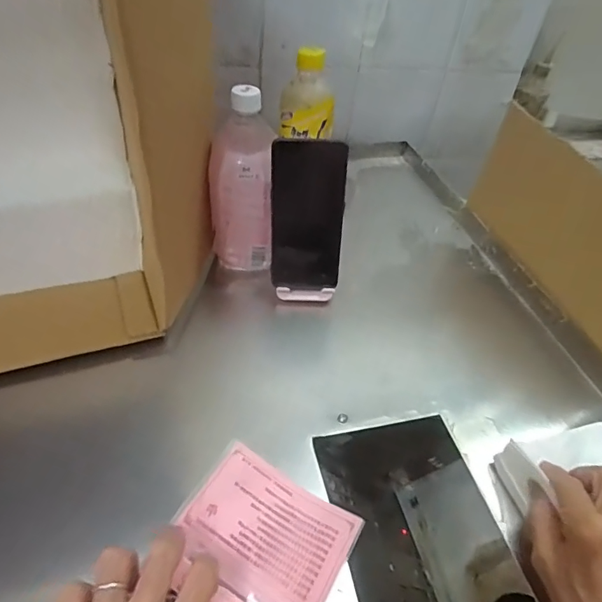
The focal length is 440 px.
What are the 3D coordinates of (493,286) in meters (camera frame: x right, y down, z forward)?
(0.241, -0.018, 0.553)

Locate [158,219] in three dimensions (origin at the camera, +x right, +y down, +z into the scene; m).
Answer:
(-0.120, -0.068, 0.370)

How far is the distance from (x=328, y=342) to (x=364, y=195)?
269mm

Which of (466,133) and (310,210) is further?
(466,133)

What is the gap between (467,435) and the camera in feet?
1.524

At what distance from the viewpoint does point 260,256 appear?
52.9 cm

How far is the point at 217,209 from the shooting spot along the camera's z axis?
0.486 meters

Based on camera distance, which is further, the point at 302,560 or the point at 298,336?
the point at 298,336

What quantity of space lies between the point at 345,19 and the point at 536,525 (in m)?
0.657

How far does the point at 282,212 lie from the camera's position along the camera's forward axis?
46.7 centimetres

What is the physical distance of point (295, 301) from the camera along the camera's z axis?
1.697 ft

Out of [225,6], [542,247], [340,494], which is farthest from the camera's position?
[225,6]

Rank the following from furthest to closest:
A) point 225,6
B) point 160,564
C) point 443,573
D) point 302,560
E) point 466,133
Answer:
1. point 466,133
2. point 225,6
3. point 443,573
4. point 302,560
5. point 160,564

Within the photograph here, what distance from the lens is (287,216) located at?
46.9cm

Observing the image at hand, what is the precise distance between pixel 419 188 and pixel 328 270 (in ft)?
0.948

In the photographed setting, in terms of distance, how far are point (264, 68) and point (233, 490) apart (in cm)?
59.0

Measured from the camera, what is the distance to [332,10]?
627 mm

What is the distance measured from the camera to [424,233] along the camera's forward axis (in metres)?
0.620

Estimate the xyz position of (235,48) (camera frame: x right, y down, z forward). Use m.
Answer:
(-0.093, -0.360, 0.631)

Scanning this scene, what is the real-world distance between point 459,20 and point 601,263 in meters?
0.466

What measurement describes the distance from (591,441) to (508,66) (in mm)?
639

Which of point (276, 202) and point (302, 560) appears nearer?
point (302, 560)

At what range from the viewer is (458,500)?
0.476 m
